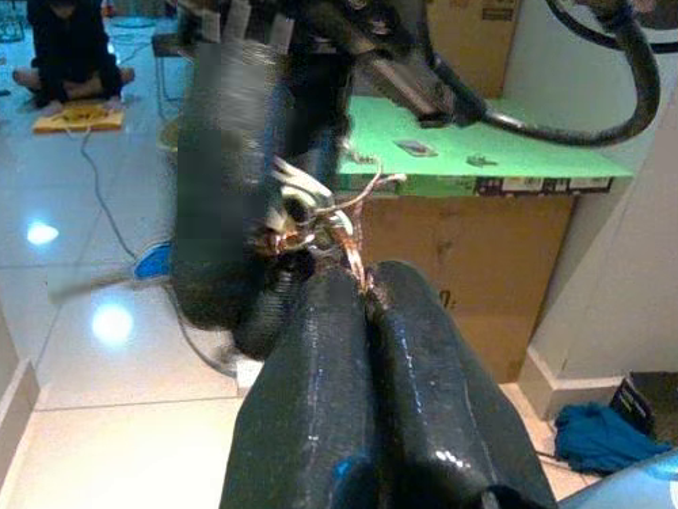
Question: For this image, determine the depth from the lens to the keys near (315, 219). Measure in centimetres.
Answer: 11.3 centimetres, roughly.

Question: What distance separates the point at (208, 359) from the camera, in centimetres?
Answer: Maybe 119.5 centimetres.

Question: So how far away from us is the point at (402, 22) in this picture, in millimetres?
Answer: Somewhere near 128 millimetres.

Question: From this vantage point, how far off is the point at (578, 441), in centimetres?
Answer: Estimated at 110.2 centimetres.

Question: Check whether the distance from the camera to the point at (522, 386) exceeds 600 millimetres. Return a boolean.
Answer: True

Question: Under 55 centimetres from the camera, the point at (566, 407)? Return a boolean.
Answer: False

